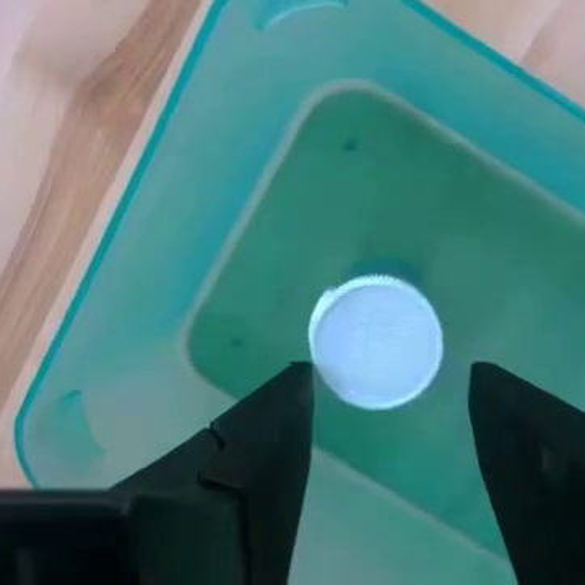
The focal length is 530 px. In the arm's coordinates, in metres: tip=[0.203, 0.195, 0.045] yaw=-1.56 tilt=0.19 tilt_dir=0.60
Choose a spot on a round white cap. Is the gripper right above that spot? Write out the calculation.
Round white cap: pixel (376, 340)
Spot straight below the gripper: (401, 388)
Offset right in the image ≈ -0.005 m
Offset up in the image ≈ 0.010 m
Image right, in the arm's axes = (cos(yaw), sin(yaw)) = (cos(-1.56), sin(-1.56)) = (0.011, -1.000)
Image up, in the arm's axes = (-sin(yaw), cos(yaw)) = (1.000, 0.011)
Move = offset right × image right + offset up × image up = -0.005 × (0.011, -1.000) + 0.010 × (1.000, 0.011) = (0.010, 0.005) m
Goal = tip + move = (0.203, 0.195) + (0.010, 0.005) = (0.213, 0.200) m
Length of the move = √(0.010² + 0.005²) = 0.011 m
Lined up (within 0.02 m)? 0.011 < 0.02, so yes
